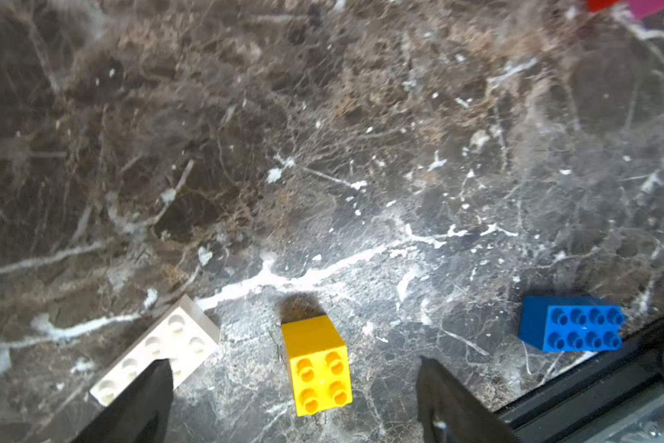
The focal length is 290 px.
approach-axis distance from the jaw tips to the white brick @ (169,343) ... 5.1 centimeters.
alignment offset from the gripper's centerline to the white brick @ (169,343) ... 6.9 centimeters to the left; 4.5 centimeters down.
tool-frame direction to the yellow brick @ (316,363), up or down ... Down.
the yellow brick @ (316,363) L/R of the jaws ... Right.
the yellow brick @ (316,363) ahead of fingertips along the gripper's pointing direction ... 4.3 centimeters.
